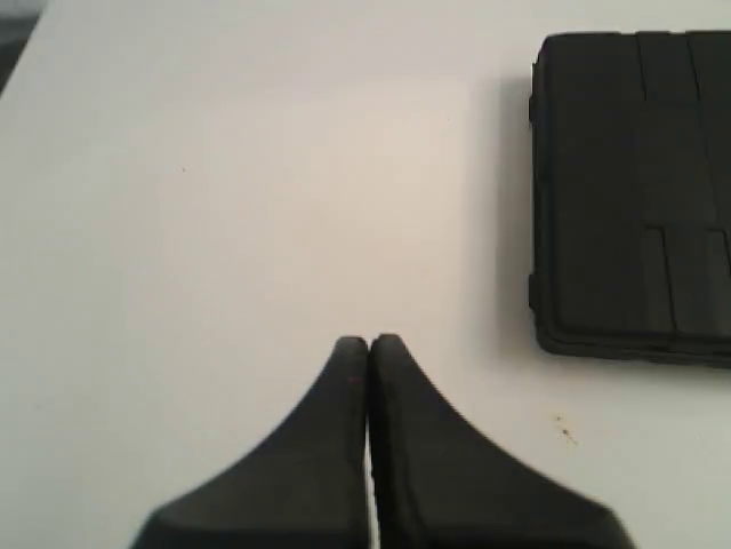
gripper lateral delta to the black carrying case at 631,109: right 19.6 cm
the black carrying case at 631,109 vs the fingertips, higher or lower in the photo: higher
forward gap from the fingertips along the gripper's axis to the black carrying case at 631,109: 32.9 cm
